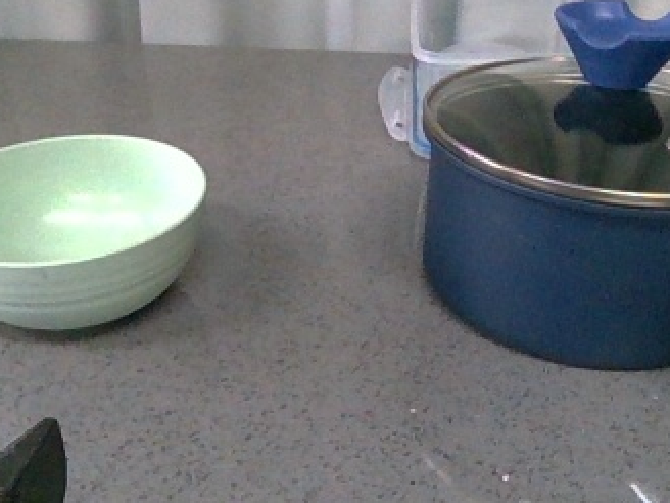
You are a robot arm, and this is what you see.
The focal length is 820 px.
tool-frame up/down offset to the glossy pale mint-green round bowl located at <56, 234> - down by 0.14 meters
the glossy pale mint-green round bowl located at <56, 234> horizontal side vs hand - left
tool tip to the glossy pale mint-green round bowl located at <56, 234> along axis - 0.31 meters
